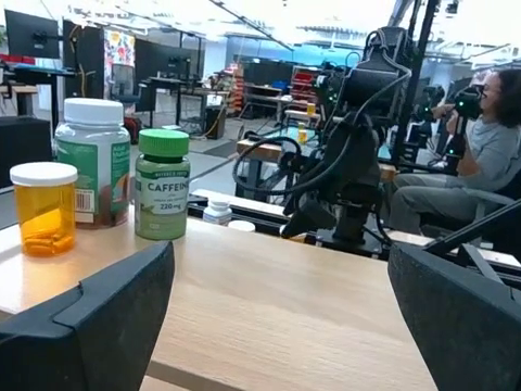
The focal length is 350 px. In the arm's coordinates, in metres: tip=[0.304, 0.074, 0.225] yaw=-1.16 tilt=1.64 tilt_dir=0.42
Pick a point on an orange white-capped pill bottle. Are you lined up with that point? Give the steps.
Orange white-capped pill bottle: pixel (45, 206)
Going straight down, the gripper lands: below the picture
Error right in the picture ≈ -0.169 m
Error up in the picture ≈ 0.153 m
Picture right, in the arm's axes = (cos(yaw), sin(yaw)) = (cos(-1.16), sin(-1.16)) = (0.399, -0.917)
Picture up, in the arm's axes = (-sin(yaw), cos(yaw)) = (0.917, 0.399)
Move = error right · picture right + error up · picture up = -0.169 · (0.399, -0.917) + 0.153 · (0.917, 0.399) = (0.073, 0.216) m
New position = tip + move = (0.304, 0.074) + (0.073, 0.216) = (0.377, 0.290) m
Distance to move = √(0.073² + 0.216²) = 0.228 m
Lined up (within 0.02 m)? 0.228 ≥ 0.02, so no
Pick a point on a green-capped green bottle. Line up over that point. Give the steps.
Green-capped green bottle: pixel (162, 183)
Going straight down, the gripper lands: below the picture
Error right in the picture ≈ -0.093 m
Error up in the picture ≈ 0.202 m
Picture right, in the arm's axes = (cos(yaw), sin(yaw)) = (cos(-1.16), sin(-1.16)) = (0.399, -0.917)
Picture up, in the arm's axes = (-sin(yaw), cos(yaw)) = (0.917, 0.399)
Move = error right · picture right + error up · picture up = -0.093 · (0.399, -0.917) + 0.202 · (0.917, 0.399) = (0.148, 0.166) m
New position = tip + move = (0.304, 0.074) + (0.148, 0.166) = (0.452, 0.240) m
Distance to move = √(0.148² + 0.166²) = 0.222 m
Lined up already (within 0.02 m)? 0.222 ≥ 0.02, so no
